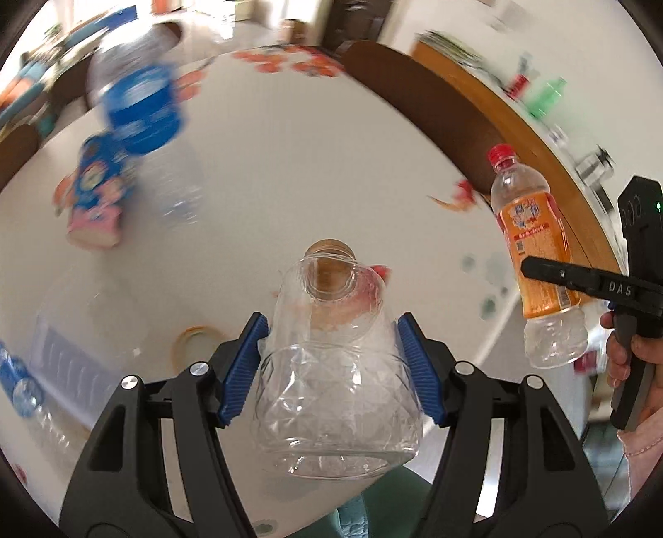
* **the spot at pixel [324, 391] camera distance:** 0.088 m.
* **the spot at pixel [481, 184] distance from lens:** 0.390 m.
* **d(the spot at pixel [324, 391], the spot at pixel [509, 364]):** 1.417 m.
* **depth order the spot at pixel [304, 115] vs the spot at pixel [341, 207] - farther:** The spot at pixel [304, 115].
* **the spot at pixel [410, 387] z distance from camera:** 0.092 m.
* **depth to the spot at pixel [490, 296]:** 0.302 m.
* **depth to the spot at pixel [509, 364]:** 1.030 m.
